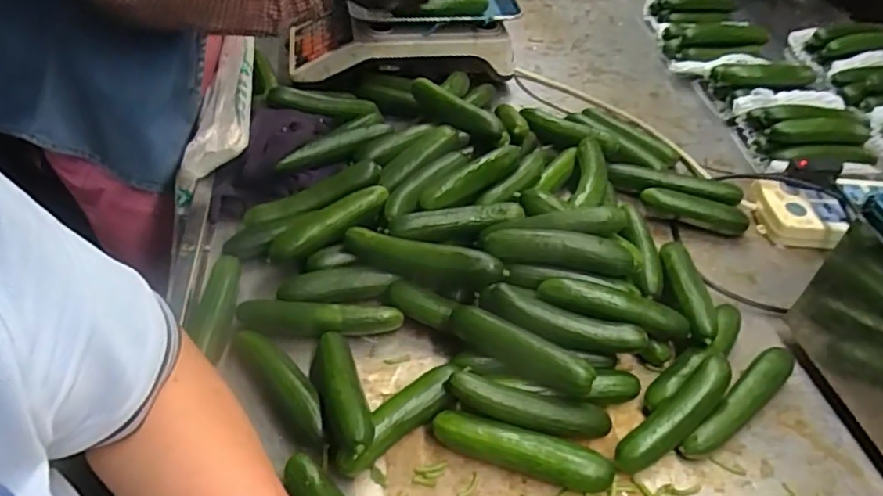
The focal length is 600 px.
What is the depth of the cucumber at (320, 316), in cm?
54.9
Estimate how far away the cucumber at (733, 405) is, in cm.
51.1
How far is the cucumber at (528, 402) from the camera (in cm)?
47.7
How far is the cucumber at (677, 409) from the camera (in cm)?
47.8
